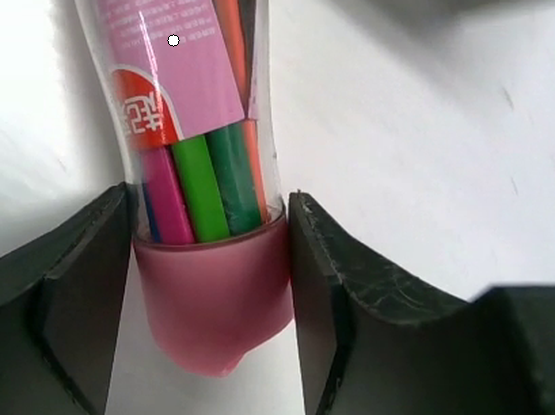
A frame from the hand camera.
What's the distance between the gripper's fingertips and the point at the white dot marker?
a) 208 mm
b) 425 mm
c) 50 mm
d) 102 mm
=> c) 50 mm
